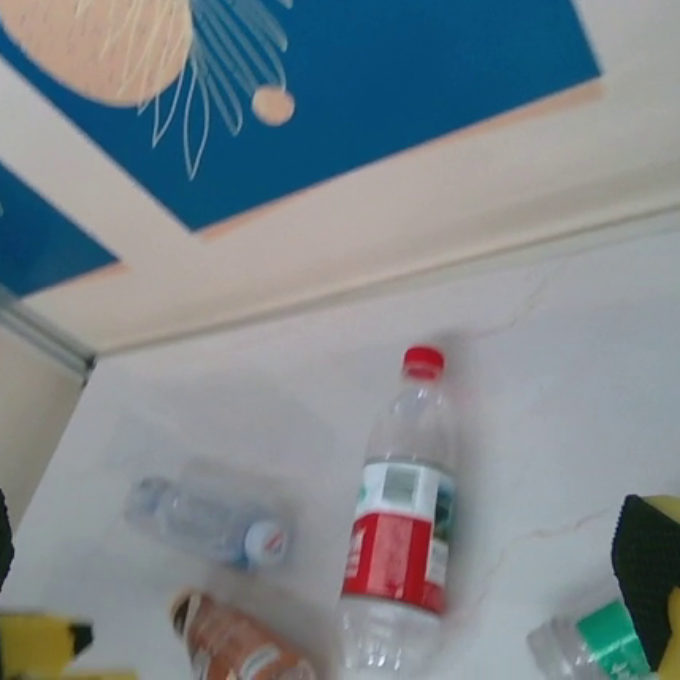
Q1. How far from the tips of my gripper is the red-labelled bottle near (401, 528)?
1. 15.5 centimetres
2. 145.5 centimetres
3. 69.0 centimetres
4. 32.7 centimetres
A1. 4

